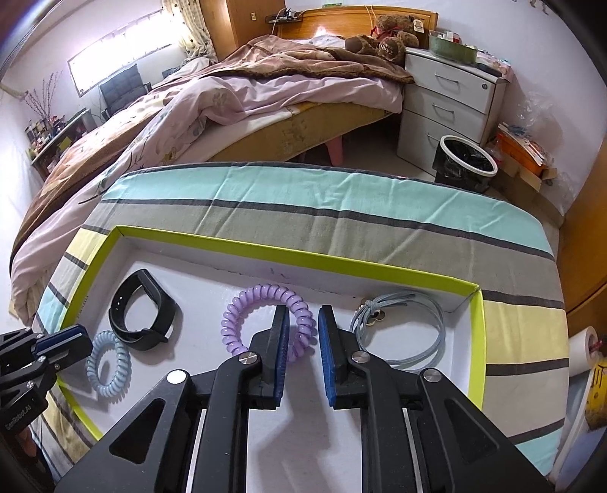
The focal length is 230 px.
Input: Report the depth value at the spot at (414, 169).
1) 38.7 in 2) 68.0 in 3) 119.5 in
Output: 1
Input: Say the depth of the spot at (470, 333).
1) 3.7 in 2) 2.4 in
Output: 1
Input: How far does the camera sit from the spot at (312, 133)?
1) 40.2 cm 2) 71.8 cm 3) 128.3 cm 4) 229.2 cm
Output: 2
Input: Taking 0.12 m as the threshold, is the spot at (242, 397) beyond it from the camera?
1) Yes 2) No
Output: 2
